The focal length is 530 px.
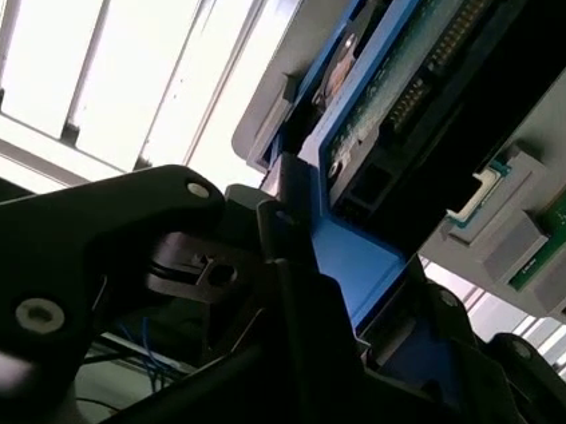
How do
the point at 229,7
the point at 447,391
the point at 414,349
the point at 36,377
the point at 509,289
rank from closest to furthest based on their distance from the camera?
1. the point at 36,377
2. the point at 447,391
3. the point at 414,349
4. the point at 229,7
5. the point at 509,289

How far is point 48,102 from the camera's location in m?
0.270

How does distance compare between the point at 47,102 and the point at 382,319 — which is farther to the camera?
the point at 47,102

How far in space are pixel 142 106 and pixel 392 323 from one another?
0.621ft

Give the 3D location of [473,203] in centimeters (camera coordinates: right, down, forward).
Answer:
(9.2, -0.4, 25.6)

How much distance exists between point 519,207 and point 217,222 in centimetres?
20.8

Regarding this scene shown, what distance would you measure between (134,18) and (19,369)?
0.718ft

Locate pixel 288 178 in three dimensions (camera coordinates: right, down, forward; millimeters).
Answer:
(1, -8, 134)

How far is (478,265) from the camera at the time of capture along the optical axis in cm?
28.4

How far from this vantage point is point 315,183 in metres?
0.134

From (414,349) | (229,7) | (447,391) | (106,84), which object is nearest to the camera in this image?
(447,391)

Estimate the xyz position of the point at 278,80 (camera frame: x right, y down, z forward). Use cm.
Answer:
(-0.2, -6.0, 25.0)

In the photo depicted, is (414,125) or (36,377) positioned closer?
(36,377)

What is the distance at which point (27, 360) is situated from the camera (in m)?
0.062

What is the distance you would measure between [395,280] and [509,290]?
193 mm

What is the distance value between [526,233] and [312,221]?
0.604ft

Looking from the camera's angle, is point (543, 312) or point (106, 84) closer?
point (106, 84)

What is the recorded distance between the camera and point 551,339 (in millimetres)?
314

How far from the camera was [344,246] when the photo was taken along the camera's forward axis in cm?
11.7

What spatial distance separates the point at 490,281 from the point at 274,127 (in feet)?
0.482

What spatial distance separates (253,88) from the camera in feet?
0.854

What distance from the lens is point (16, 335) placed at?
63mm

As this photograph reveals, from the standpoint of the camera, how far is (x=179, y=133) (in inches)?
10.73
